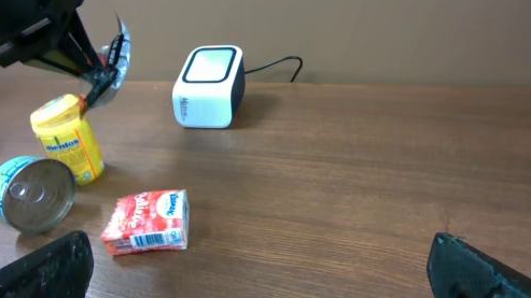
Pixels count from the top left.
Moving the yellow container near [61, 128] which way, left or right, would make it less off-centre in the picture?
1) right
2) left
1
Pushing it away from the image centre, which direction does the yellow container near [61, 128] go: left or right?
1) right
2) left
2
